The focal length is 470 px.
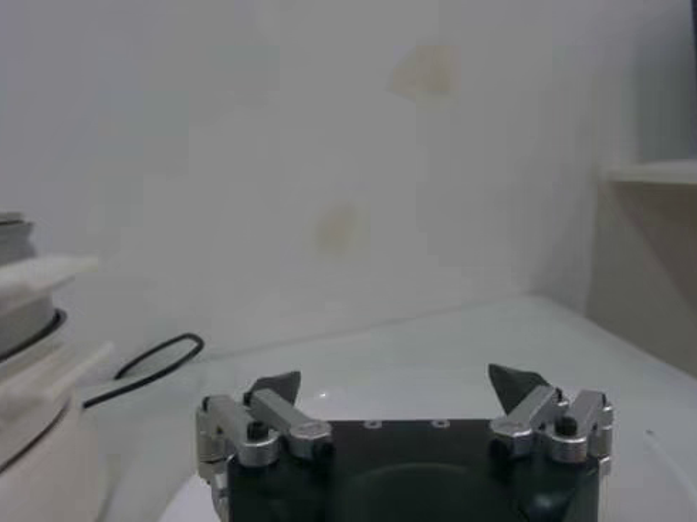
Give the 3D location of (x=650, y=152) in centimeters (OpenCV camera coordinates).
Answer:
(43.4, -15.6, 64.6)

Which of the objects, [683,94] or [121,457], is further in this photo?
[683,94]

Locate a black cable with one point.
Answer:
(152, 378)

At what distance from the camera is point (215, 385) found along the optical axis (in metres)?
0.545

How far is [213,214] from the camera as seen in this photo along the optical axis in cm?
60.1

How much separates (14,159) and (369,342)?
475 mm

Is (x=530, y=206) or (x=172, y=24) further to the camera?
(x=530, y=206)

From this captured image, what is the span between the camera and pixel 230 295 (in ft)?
2.042

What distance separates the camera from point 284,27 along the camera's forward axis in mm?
565

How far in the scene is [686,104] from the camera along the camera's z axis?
0.638 meters

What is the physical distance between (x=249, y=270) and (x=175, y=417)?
8.04 inches

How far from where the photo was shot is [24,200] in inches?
22.90

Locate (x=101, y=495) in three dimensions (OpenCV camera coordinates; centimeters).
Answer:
(-19.1, 18.2, 36.8)

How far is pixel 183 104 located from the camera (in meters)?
0.572

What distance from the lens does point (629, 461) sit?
27.6 centimetres

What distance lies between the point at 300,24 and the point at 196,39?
0.400 ft

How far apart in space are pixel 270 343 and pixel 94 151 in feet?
1.051
